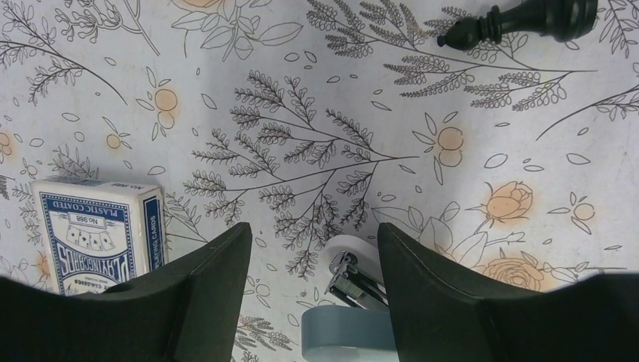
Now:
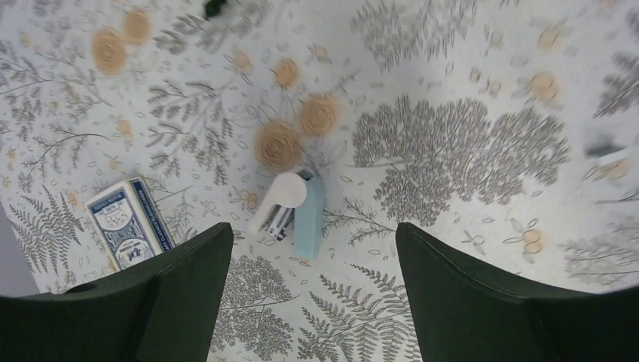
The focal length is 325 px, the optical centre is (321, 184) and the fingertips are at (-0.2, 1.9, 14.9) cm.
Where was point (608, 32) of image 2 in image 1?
out of view
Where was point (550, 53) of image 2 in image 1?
out of view
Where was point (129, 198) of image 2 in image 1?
[132, 227]
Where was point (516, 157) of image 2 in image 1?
out of view
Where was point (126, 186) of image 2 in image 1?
[133, 207]
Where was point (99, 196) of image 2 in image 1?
[71, 190]
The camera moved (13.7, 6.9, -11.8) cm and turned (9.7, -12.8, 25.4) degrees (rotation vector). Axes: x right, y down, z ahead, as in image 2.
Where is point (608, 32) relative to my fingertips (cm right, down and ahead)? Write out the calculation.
In image 1: out of view, so can't triangulate
Depth ≈ 17.5 cm
Right of the camera ≈ 15.6 cm
Down from the camera ≈ -8.3 cm
From the fingertips = (right, down, depth) − fingertips = (15.6, -8.3, 17.5) − (-0.2, 1.9, 14.9) = (15.8, -10.2, 2.6) cm
Would closing now pinch that exact spot? no
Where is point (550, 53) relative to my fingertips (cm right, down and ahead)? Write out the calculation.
In image 1: out of view, so can't triangulate
Depth ≈ 18.5 cm
Right of the camera ≈ 13.2 cm
Down from the camera ≈ -7.6 cm
From the fingertips = (right, down, depth) − fingertips = (13.2, -7.6, 18.5) − (-0.2, 1.9, 14.9) = (13.4, -9.5, 3.6) cm
Would closing now pinch that exact spot? no
